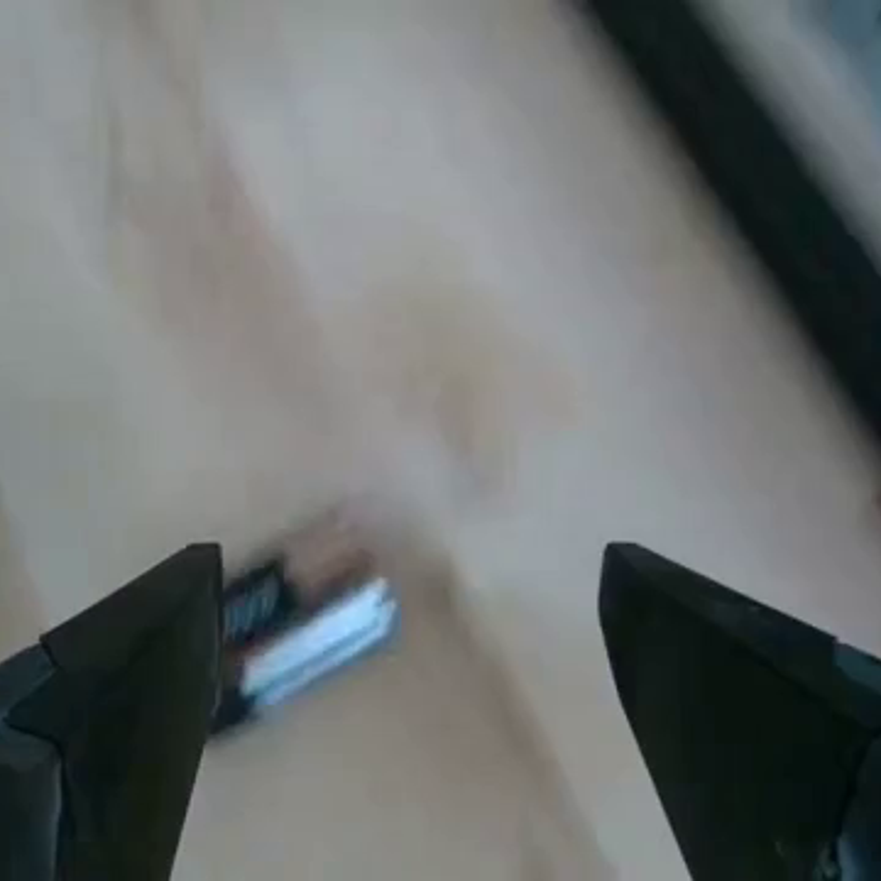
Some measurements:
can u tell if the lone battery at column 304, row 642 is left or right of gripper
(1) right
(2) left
2
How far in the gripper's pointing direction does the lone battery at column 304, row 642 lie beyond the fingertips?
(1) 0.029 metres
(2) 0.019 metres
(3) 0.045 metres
3
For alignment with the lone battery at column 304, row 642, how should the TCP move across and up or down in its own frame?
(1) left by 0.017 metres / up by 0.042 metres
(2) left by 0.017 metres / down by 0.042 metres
2
